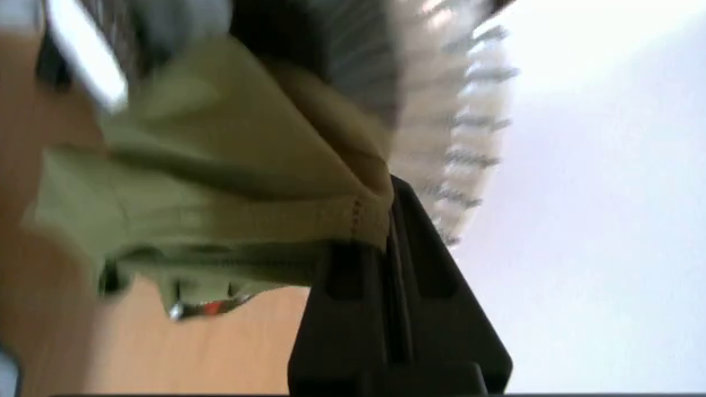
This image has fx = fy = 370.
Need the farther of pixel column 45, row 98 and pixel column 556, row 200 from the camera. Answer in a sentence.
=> Measured from the camera, the farther of pixel column 45, row 98 and pixel column 556, row 200 is pixel column 556, row 200.
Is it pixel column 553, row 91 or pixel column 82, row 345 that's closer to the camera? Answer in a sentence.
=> Looking at pixel column 553, row 91 and pixel column 82, row 345, what sits nearer the lens is pixel column 82, row 345.
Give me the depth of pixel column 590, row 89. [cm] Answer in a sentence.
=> Along the camera's viewing axis, pixel column 590, row 89 is 59.7cm out.
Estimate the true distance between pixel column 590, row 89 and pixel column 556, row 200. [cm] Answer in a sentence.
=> A string stretched from pixel column 590, row 89 to pixel column 556, row 200 would measure 18.9cm.
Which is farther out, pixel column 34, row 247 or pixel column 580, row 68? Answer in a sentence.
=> Between pixel column 580, row 68 and pixel column 34, row 247, the one that lies farther from the camera is pixel column 580, row 68.
